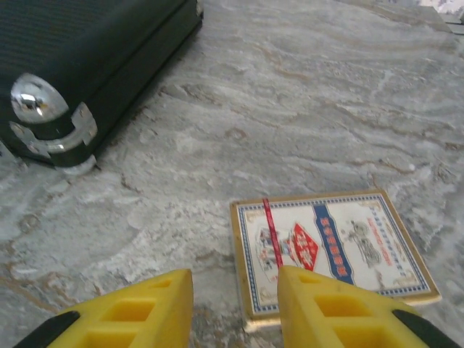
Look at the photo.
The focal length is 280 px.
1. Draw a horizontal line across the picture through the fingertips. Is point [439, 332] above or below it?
below
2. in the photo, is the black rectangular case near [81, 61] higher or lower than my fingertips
higher
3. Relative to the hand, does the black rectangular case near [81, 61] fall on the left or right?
left
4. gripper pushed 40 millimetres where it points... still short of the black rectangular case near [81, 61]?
yes
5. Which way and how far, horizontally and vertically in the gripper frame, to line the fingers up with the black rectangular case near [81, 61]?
left by 78 millimetres / up by 63 millimetres
